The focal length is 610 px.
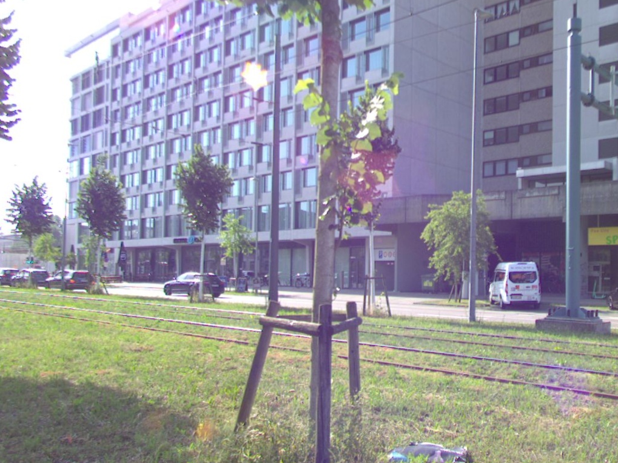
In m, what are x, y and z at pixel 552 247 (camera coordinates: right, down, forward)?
(17.43, 1.09, 41.36)

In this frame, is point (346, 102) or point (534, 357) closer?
point (346, 102)

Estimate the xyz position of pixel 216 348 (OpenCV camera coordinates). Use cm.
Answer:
(-155, 196, 1064)

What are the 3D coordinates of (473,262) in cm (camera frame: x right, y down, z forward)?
(456, 81, 1625)

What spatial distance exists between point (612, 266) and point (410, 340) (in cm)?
3185

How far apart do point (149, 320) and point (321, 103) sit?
47.3 ft

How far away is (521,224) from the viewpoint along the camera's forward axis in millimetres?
43305

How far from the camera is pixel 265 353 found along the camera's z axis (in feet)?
32.9

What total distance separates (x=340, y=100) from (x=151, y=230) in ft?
239

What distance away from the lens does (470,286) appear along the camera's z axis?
16129 mm

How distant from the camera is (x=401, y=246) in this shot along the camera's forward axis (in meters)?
45.6

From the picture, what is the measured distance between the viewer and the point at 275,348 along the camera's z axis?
10.7 m

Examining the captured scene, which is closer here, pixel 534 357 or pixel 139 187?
pixel 534 357

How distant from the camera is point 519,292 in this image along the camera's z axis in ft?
94.2

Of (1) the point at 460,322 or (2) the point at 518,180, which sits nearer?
(1) the point at 460,322

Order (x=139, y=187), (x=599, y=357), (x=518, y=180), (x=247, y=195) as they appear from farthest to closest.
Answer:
(x=139, y=187)
(x=247, y=195)
(x=518, y=180)
(x=599, y=357)

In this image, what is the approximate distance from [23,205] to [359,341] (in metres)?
35.2

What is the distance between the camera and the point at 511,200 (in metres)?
36.2

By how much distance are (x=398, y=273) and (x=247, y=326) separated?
103ft

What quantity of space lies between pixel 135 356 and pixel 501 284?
2364 centimetres

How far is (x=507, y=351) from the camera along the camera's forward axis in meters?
10.1

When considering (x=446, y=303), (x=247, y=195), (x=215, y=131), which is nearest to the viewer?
(x=446, y=303)

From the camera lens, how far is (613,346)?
10751 millimetres
